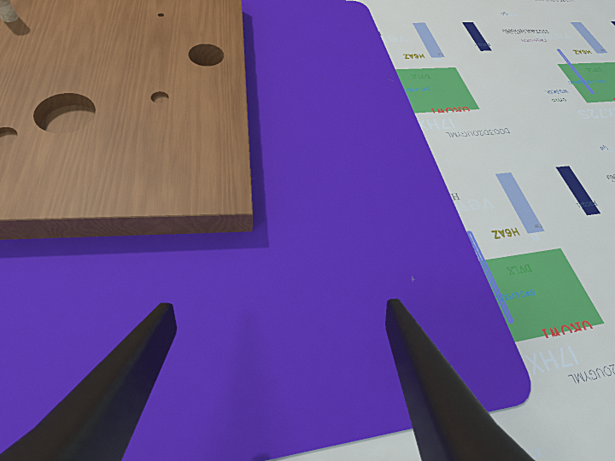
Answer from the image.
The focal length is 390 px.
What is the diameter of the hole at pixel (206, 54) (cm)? 2.3
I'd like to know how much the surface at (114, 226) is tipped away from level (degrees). 90
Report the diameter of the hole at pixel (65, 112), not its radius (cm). 3.2
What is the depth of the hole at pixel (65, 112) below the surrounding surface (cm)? 0.9
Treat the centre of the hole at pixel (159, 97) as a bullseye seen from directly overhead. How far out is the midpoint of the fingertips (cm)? 16.8
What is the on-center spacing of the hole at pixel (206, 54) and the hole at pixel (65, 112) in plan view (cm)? 9.6
